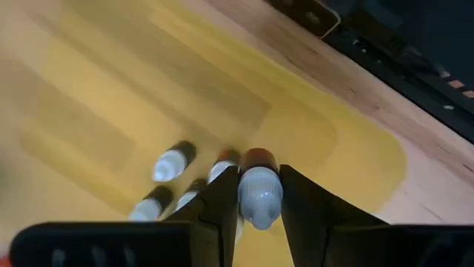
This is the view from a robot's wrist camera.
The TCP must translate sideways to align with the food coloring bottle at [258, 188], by 0.3 cm to the left.
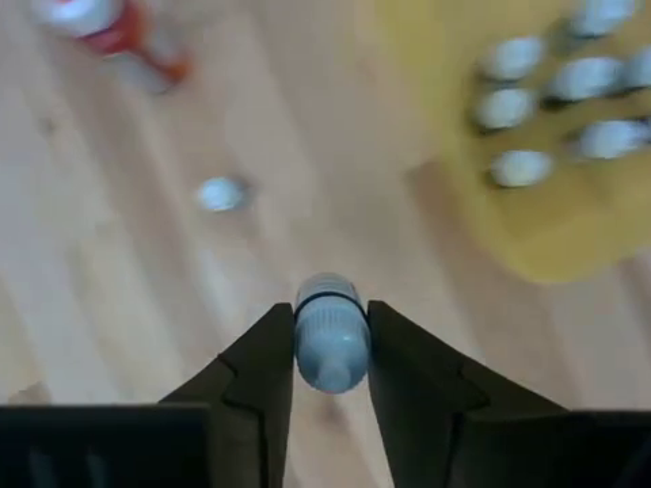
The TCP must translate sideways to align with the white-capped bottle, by 4.9 cm to the left.
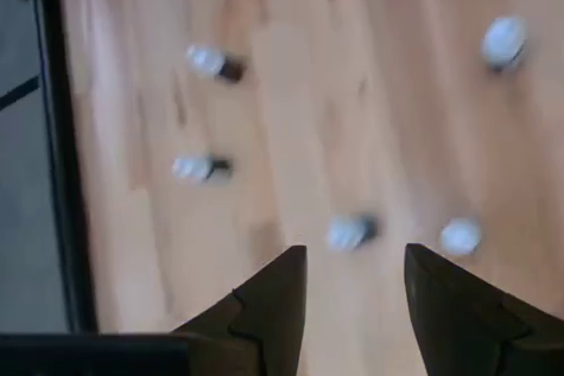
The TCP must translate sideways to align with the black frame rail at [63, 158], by 27.2 cm to the left.
